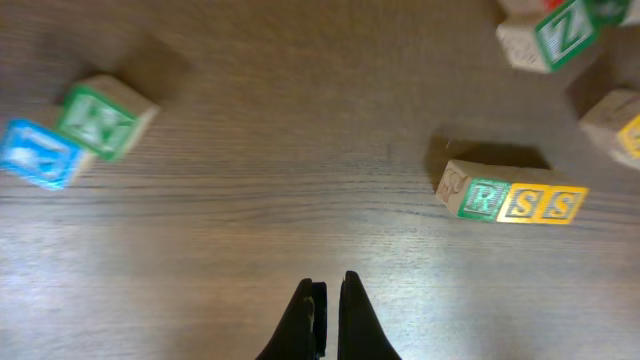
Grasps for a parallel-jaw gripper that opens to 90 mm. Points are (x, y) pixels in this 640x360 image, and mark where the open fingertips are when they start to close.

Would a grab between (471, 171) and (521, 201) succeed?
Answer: No

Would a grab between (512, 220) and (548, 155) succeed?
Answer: Yes

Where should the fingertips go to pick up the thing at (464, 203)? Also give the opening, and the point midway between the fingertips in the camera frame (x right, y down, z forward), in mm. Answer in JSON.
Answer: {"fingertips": [[490, 224], [513, 145]], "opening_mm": 66, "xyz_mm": [135, 5, 241]}

